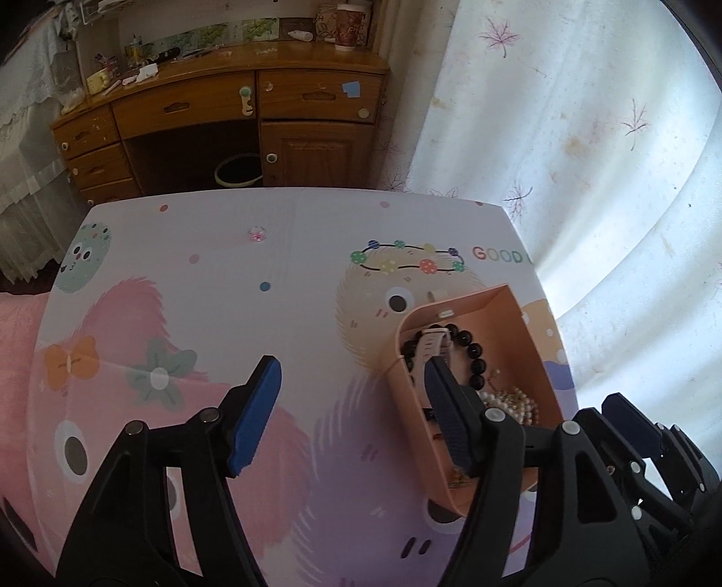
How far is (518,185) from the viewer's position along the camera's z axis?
1.145ft

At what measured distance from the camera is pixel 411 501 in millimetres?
169

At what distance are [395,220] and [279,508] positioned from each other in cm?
32.6

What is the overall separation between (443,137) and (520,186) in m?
0.158

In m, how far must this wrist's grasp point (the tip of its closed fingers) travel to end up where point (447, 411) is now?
0.058

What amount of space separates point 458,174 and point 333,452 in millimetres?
488

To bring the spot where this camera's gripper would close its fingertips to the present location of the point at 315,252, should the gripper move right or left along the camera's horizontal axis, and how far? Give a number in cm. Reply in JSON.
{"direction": "left", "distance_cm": 4.0}

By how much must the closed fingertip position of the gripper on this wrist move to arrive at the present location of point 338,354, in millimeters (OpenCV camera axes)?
(-13, 27, 103)

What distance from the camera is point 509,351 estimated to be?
23.8cm

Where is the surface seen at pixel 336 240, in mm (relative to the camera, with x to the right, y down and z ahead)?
(-19, -47, 301)

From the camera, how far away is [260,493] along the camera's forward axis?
0.523ft

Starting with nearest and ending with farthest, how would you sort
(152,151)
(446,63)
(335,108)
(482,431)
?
(482,431) → (446,63) → (335,108) → (152,151)

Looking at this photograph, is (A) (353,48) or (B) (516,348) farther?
(A) (353,48)

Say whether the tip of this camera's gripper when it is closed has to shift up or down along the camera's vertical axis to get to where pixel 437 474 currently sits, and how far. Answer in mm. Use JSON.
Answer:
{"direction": "down", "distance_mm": 98}

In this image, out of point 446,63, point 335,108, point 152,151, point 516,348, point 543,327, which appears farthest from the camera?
point 152,151

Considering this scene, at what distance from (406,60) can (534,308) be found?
61.9 cm

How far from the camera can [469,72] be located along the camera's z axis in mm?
307

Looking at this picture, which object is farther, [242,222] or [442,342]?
[242,222]

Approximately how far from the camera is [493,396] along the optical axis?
21.1 cm

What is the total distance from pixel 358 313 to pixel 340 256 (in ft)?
0.224

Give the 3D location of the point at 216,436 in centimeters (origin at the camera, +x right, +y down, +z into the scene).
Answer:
(-4.1, 4.6, 6.6)

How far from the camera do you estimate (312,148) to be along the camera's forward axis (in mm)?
768

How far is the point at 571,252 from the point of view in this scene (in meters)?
0.262

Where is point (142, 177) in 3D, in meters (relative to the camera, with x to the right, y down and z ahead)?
(-0.787, -0.393, 0.756)

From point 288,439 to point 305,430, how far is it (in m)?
0.015

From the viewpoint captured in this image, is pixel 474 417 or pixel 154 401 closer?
pixel 474 417

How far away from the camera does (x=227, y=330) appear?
0.229 m
